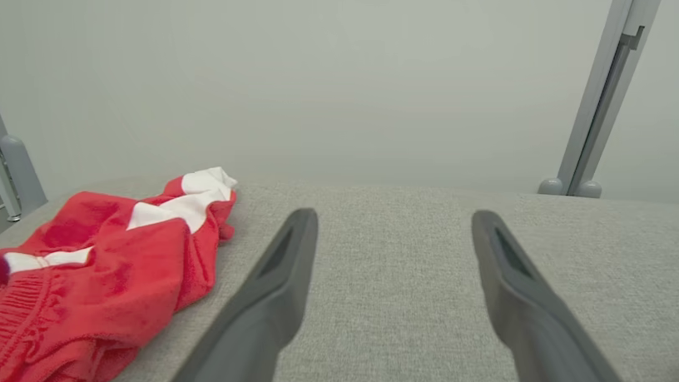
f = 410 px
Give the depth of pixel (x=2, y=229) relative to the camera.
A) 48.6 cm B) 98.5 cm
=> B)
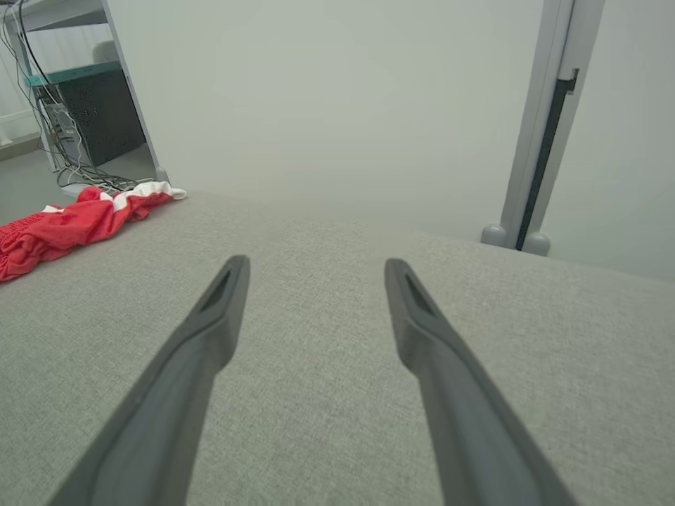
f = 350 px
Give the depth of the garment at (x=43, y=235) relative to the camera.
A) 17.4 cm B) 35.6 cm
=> B)
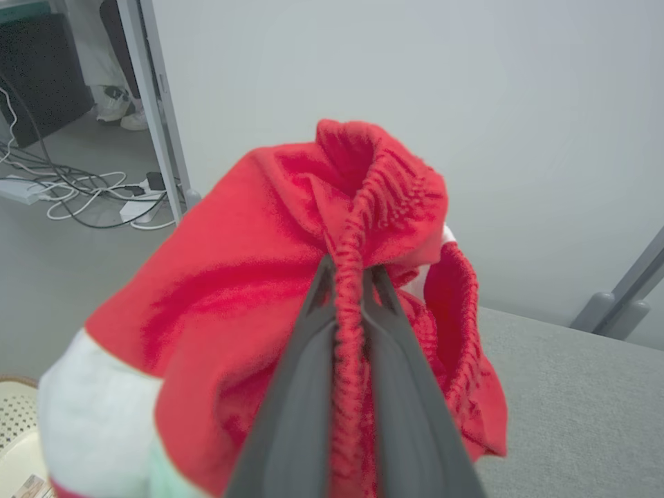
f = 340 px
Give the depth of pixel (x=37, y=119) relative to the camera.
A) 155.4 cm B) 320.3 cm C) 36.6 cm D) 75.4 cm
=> A)
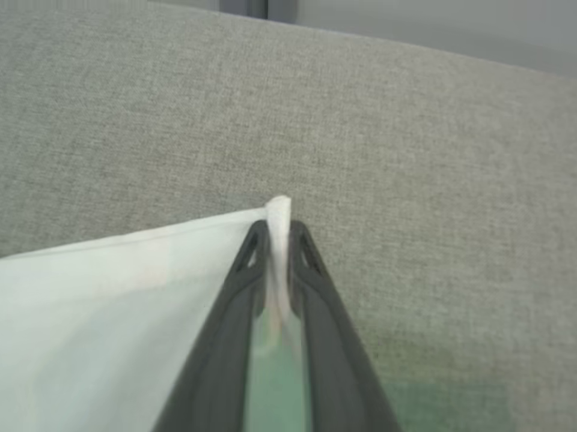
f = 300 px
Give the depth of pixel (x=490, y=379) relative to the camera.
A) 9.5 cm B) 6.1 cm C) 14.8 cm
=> A)
